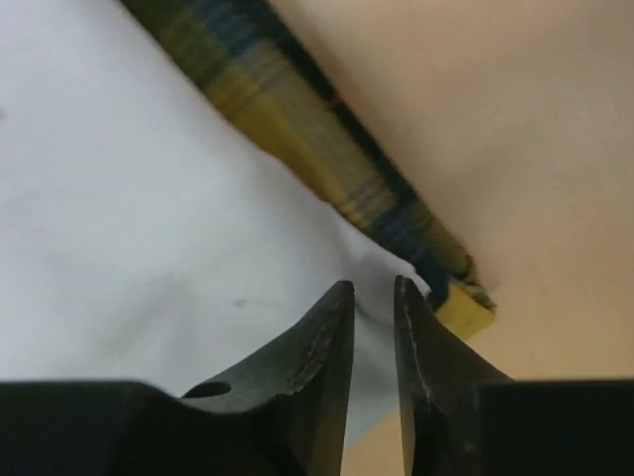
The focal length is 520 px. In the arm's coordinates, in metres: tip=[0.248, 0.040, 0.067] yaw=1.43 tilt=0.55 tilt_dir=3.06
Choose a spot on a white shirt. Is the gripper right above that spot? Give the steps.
White shirt: pixel (127, 208)
Where the gripper would land: (376, 281)
Gap right in the picture ≈ -0.074 m
Gap up in the picture ≈ 0.022 m
Picture right, in the arm's axes = (cos(yaw), sin(yaw)) = (cos(1.43), sin(1.43)) = (0.140, 0.990)
Picture up, in the arm's axes = (-sin(yaw), cos(yaw)) = (-0.990, 0.140)
Move = gap right × picture right + gap up × picture up = -0.074 × (0.140, 0.990) + 0.022 × (-0.990, 0.140) = (-0.032, -0.070) m
Goal = tip + move = (0.248, 0.040) + (-0.032, -0.070) = (0.216, -0.030) m
Distance to move = √((-0.032)² + (-0.070)²) = 0.077 m
Lined up (within 0.02 m)? 0.077 ≥ 0.02, so no
